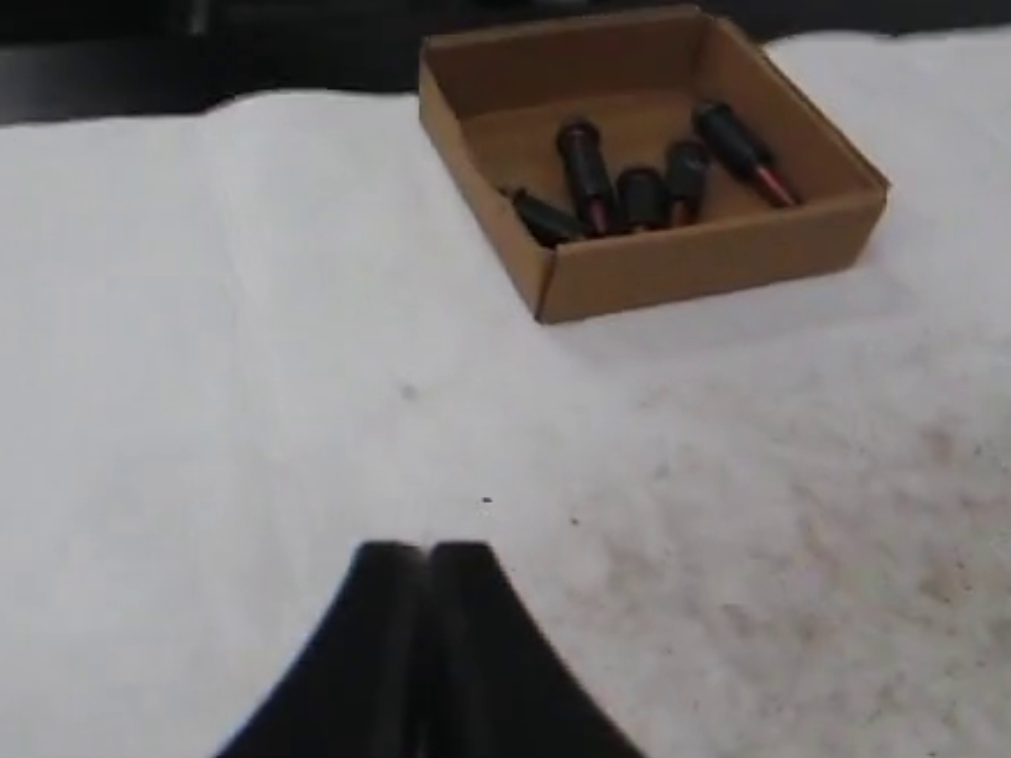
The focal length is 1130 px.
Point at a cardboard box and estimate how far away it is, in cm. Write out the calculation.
Position in the image: (500, 86)
Endpoints: (460, 186), (825, 120)
Size in the image = √((825 - 460)² + (186 - 120)²) = 371 px
Real size ≈ 16.8 cm
Depth = focal length · real size / size in the image = 1130 · 16.8 / 371 = 51.2 cm
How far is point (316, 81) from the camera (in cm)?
57.1
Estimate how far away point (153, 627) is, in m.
0.341
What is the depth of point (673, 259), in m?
0.454
